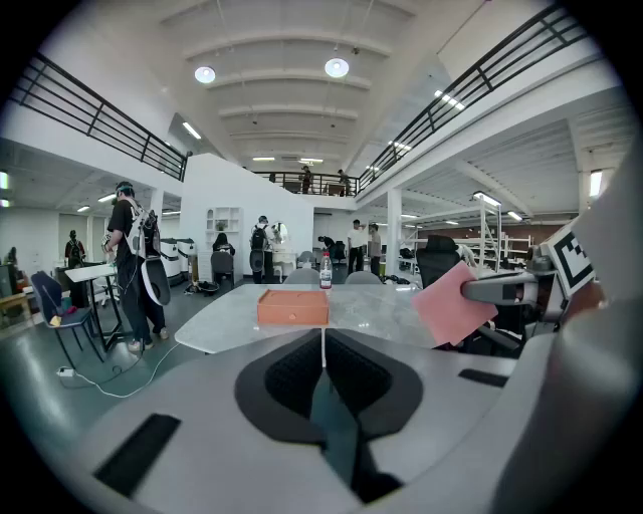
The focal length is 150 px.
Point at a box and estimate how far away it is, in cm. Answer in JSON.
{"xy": [293, 305], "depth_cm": 48.8}
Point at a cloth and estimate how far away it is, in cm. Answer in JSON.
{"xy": [453, 301], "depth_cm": 18.5}
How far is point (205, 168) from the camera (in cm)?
326.3
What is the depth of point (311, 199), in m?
4.959
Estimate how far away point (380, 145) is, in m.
4.959
